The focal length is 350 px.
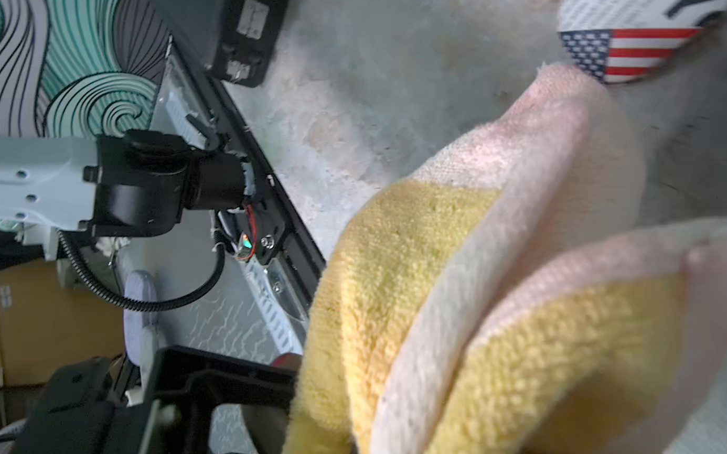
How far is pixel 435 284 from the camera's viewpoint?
77mm

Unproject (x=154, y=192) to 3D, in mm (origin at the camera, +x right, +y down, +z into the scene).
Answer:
(-187, -30, 343)

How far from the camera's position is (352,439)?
3.23 inches

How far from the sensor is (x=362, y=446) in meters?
0.070

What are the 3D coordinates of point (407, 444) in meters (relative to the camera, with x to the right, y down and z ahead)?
(0.008, 0.036, 0.063)

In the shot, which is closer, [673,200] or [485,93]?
[673,200]

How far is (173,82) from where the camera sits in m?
0.604

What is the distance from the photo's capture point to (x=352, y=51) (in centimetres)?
33.4

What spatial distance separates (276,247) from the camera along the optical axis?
0.414 meters

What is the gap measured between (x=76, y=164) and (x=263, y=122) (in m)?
0.184

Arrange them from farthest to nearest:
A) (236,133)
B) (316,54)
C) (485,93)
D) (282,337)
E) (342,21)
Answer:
1. (236,133)
2. (282,337)
3. (316,54)
4. (342,21)
5. (485,93)

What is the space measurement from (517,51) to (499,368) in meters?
0.228

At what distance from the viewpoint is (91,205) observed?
1.072 ft

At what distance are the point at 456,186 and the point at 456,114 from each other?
0.181 m

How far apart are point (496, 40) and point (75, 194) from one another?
13.90 inches

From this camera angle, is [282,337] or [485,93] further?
[282,337]

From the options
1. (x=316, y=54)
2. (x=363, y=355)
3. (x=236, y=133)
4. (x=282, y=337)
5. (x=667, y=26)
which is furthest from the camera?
(x=236, y=133)

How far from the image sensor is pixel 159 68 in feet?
2.092

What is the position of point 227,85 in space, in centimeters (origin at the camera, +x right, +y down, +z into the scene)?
(-17.8, -17.7, 49.2)

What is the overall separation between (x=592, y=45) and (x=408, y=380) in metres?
0.191

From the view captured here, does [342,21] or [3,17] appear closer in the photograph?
[342,21]

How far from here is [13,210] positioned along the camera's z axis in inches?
12.07

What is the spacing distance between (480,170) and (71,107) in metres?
0.747
